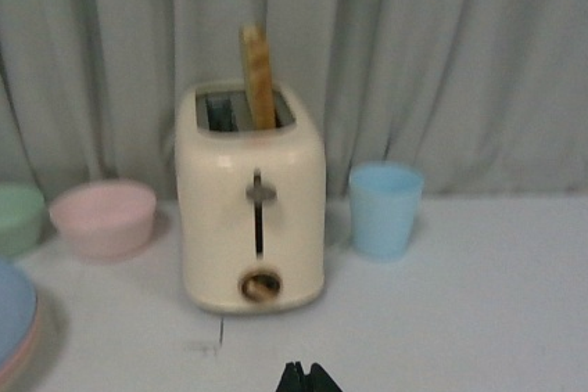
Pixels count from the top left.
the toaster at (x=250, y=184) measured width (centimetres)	12
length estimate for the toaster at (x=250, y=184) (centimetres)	19
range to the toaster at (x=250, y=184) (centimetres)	44
